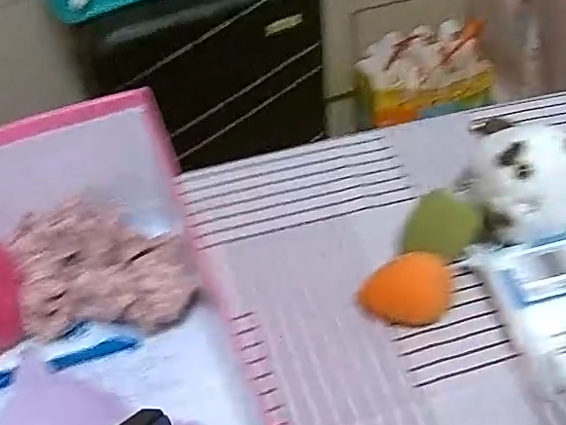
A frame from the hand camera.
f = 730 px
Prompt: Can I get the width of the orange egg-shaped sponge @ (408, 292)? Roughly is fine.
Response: I'd estimate 2 inches.

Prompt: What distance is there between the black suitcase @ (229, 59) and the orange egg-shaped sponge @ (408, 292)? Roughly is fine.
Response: I get 27 inches.

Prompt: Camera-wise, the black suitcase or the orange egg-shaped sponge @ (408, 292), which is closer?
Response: Looks like the orange egg-shaped sponge.

